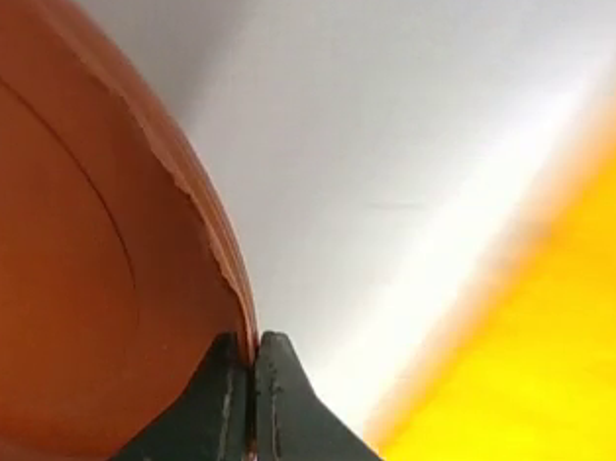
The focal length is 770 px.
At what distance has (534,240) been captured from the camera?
21.4cm

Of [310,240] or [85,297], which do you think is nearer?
[85,297]

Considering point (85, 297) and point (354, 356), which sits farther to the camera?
point (354, 356)

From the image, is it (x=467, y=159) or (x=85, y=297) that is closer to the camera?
(x=85, y=297)

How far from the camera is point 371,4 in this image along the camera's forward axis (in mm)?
188

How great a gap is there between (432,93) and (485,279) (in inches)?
2.24

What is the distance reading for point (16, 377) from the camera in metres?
0.178

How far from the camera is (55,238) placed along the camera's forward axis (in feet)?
0.516

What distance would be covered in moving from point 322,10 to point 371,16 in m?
0.012

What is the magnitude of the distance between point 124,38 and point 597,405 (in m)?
0.175

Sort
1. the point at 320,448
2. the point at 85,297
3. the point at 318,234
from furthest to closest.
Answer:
the point at 318,234, the point at 85,297, the point at 320,448

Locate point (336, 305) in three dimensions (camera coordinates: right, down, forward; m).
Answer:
(0.008, 0.022, 0.227)

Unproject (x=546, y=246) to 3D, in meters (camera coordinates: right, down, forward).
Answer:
(0.065, 0.004, 0.215)

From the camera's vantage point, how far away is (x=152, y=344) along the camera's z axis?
16.2cm

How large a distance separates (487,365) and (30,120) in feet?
0.501

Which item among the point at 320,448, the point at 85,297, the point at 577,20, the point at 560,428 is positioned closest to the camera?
the point at 320,448

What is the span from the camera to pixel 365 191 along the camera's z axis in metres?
0.210

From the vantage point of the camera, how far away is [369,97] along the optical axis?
19.8 cm

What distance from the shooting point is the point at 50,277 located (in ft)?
0.534

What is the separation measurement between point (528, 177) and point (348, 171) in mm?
47

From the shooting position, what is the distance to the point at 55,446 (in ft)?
0.598

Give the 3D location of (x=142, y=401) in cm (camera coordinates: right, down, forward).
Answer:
(-3.7, 3.8, 16.8)

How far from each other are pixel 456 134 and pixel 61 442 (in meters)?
0.126
